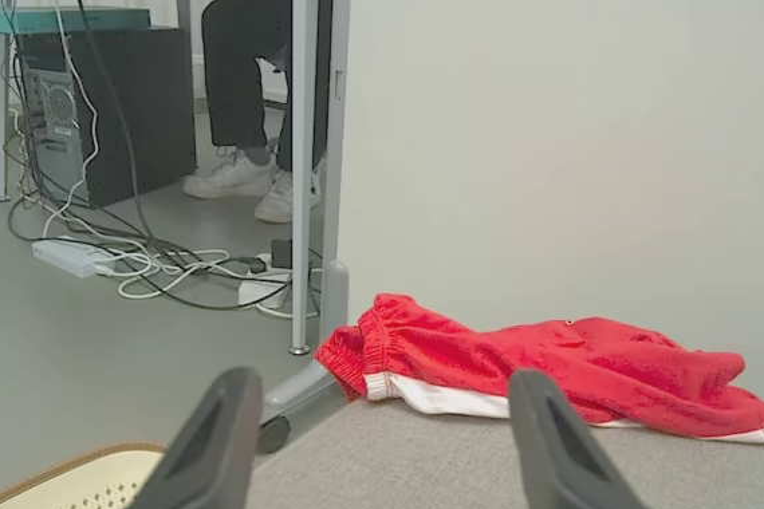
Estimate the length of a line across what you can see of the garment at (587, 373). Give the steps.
Actual span ≈ 31.6 cm
Edge pixels: (323, 343), (749, 392)
Span in pixels = √((749 - 323)² + (392 - 343)²) = 429 px
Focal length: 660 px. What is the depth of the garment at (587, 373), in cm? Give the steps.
Distance = focal length · actual span / span in pixels = 660 · 31.6 / 429 = 48.6 cm
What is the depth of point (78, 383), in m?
1.134
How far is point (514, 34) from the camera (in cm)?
72.7
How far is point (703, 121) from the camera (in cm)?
65.3
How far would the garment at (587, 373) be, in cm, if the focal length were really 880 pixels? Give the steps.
Distance = focal length · actual span / span in pixels = 880 · 31.6 / 429 = 64.8 cm
